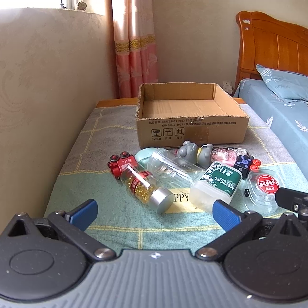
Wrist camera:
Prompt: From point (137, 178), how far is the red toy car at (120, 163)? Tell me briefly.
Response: The distance is about 65 millimeters.

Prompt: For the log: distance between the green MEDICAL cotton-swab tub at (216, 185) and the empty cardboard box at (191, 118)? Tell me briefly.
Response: Approximately 151 millimeters.

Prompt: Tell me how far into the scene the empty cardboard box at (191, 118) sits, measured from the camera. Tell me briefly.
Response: The empty cardboard box at (191, 118) sits about 349 millimeters away.

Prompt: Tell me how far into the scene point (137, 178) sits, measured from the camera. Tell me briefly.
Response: That's 281 millimeters.

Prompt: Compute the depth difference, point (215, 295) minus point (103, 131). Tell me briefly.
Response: Roughly -421 millimeters.

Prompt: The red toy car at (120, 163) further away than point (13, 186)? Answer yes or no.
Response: Yes

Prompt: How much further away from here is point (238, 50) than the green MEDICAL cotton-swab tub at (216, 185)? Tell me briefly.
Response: Around 983 millimeters deeper.

